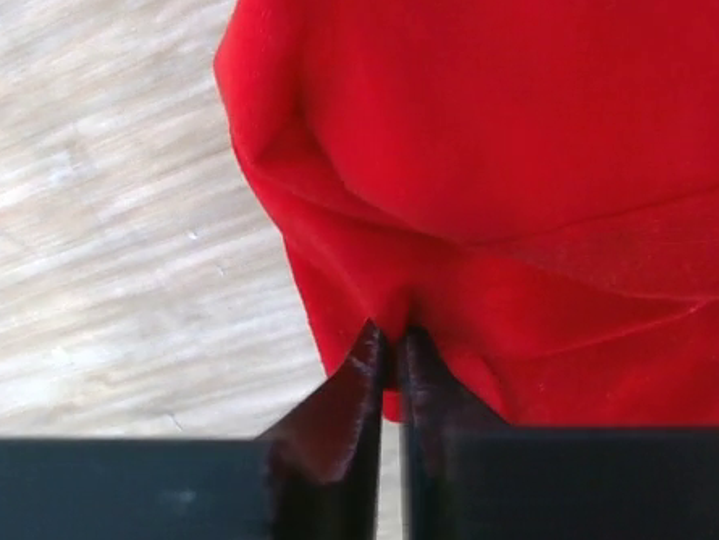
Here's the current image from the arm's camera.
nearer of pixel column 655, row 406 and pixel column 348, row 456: Pixel column 348, row 456
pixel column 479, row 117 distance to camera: 0.140 m
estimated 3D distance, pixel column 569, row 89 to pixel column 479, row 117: 0.020 m
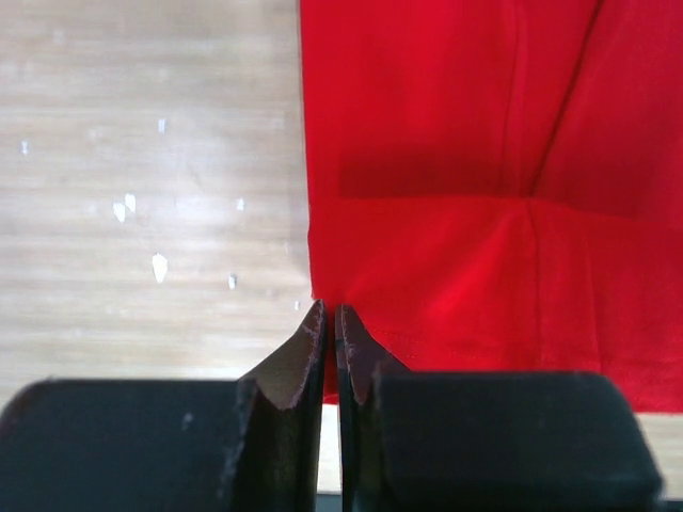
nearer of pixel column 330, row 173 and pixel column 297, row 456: Pixel column 297, row 456
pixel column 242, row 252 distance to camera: 0.264 m
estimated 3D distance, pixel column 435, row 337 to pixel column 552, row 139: 0.127 m
